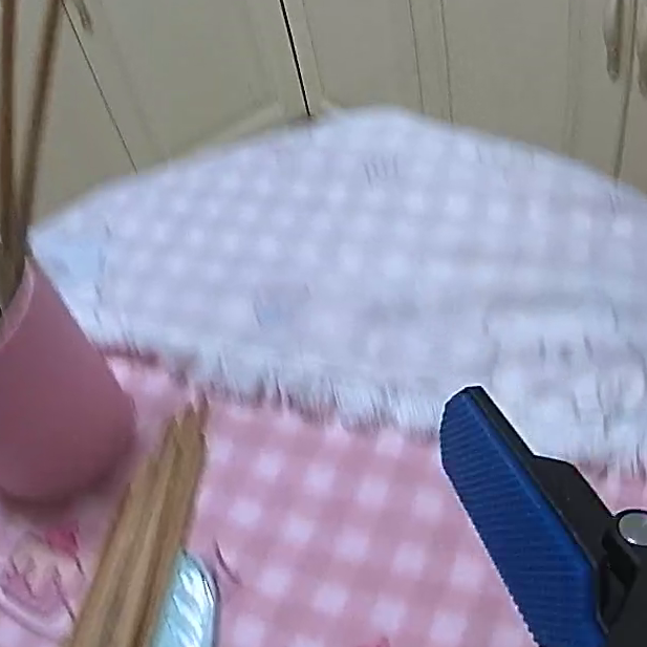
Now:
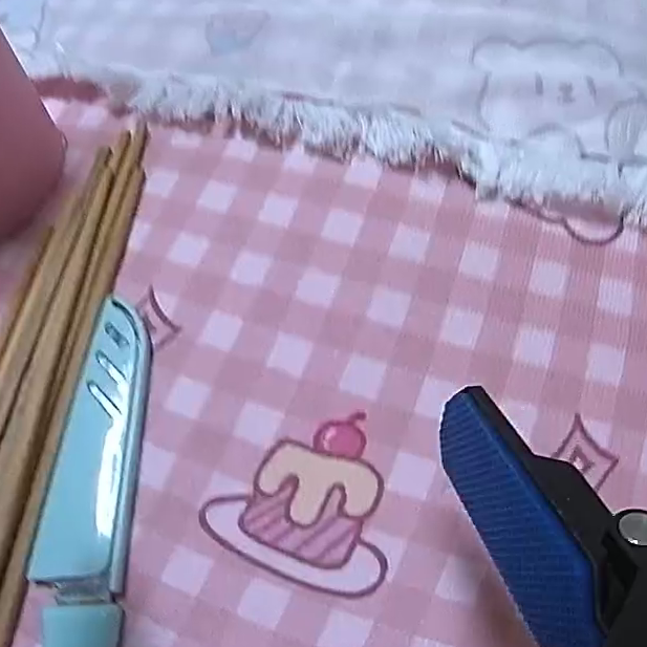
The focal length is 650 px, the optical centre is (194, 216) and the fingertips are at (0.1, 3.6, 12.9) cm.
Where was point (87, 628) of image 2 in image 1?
out of view
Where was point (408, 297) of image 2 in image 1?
[426, 549]
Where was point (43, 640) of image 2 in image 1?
out of view
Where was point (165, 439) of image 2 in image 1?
out of view
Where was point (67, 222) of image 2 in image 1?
[144, 488]
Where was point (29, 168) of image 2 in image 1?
[106, 435]
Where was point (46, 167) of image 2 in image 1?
[119, 431]
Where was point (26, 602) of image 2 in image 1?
out of view
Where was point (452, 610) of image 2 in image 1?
out of view
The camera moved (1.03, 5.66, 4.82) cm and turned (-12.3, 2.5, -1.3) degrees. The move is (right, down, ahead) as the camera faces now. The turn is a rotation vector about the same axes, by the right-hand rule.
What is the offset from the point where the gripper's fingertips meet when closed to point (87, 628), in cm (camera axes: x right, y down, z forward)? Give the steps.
Same point in image 1: out of view, so can't triangulate
Depth by eye ≈ 15.2 cm
Right of the camera ≈ -3.0 cm
Down from the camera ≈ 11.5 cm
Offset = (right, down, depth) − fingertips = (-3.0, 11.5, 15.2) − (0.1, 3.6, 12.9) = (-3.1, 7.9, 2.3) cm
Between the fingers? no
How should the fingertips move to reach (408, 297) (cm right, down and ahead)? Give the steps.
Same point in image 1: (426, 549)
Lens distortion: too large to triangulate
Depth by eye ≈ 19.5 cm
Right of the camera ≈ 6.7 cm
Down from the camera ≈ 2.5 cm
Offset = (right, down, depth) − fingertips = (6.7, 2.5, 19.5) − (0.1, 3.6, 12.9) = (6.6, -1.1, 6.6) cm
Between the fingers? no
